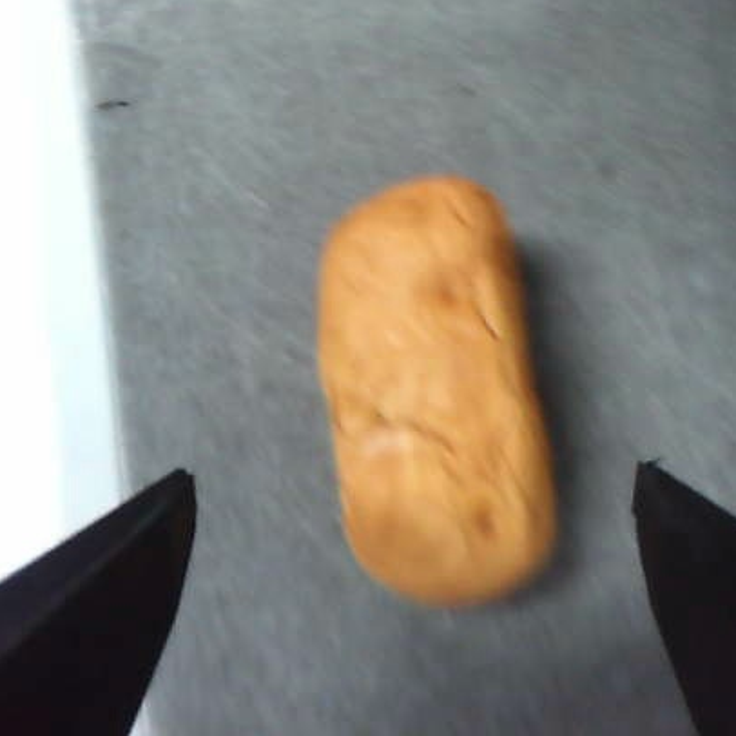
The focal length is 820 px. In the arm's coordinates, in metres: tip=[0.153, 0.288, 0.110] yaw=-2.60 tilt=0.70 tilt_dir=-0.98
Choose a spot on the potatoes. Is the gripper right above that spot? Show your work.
Potatoes: at (437, 385)
Going straight down, the gripper lands at: (424, 515)
Error right in the image ~ 0.002 m
Error up in the image ~ 0.025 m
Image right, in the arm's axes = (cos(yaw), sin(yaw)) = (cos(-2.60), sin(-2.60)) = (-0.857, -0.516)
Image up, in the arm's axes = (-sin(yaw), cos(yaw)) = (0.516, -0.857)
Move = error right * image right + error up * image up = 0.002 * (-0.857, -0.516) + 0.025 * (0.516, -0.857) = (0.011, -0.022) m
Target = tip + move = (0.153, 0.288) + (0.011, -0.022) = (0.164, 0.266) m
Distance to move = sqrt(0.011**2 + (-0.022)**2) = 0.025 m
Lined up (within 0.02 m)? 0.025 >= 0.02, so no
